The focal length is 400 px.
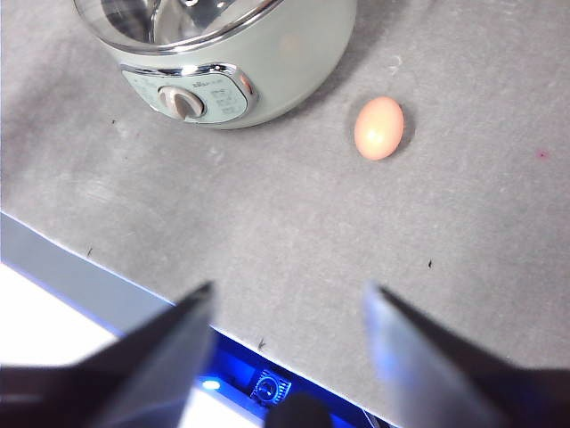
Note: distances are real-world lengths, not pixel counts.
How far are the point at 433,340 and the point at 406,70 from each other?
364mm

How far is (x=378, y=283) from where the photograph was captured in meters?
0.348

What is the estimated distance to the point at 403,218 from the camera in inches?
14.13

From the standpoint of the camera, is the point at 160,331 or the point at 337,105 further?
the point at 337,105

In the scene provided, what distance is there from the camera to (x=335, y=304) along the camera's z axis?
0.352 m

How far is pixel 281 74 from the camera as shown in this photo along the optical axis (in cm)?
35.0

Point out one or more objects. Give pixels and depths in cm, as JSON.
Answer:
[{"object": "pot", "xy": [285, 62], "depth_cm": 34.1}, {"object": "egg", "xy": [378, 127], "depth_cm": 35.0}]

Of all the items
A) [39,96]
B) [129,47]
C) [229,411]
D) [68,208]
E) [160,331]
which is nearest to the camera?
[160,331]

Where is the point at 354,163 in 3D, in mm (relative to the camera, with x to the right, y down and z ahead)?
(61, -47, 388)

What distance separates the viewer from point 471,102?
14.73 inches

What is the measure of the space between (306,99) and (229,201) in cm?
13.5

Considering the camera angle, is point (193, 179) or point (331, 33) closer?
point (331, 33)

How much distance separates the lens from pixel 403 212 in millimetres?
360

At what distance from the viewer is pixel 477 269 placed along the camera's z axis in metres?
0.330

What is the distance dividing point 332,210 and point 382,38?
0.193m

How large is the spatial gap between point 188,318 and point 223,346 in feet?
0.950

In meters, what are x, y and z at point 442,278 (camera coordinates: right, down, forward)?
(0.125, 0.055, 0.336)

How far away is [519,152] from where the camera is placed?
0.349 metres
